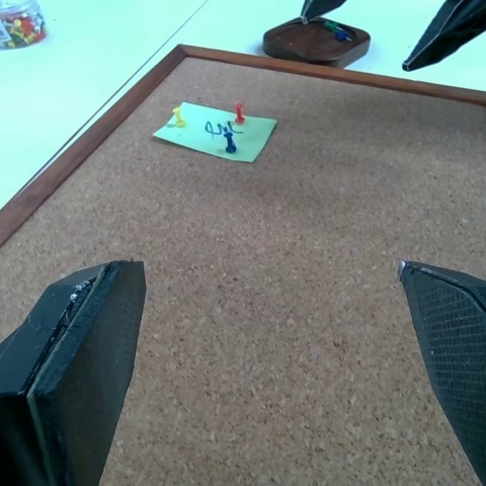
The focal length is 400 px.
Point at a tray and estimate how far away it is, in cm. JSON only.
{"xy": [317, 38], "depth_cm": 39.6}
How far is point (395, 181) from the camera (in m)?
0.255
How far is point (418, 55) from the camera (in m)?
0.200
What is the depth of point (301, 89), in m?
0.334
